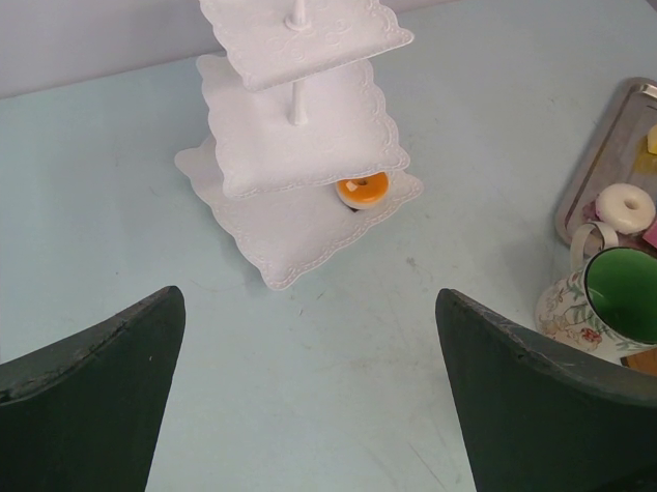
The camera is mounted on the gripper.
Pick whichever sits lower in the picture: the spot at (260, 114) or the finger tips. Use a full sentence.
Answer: The finger tips are lower in the picture.
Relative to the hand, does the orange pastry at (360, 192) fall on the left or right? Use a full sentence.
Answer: Measured against the claw, the orange pastry at (360, 192) lies right.
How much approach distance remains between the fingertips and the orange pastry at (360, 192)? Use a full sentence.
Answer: Looking down the gripper's axis, the fingertips are behind the orange pastry at (360, 192) by 32.8 cm.
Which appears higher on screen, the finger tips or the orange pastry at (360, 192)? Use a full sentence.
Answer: In the image, the orange pastry at (360, 192) appears higher than the finger tips.
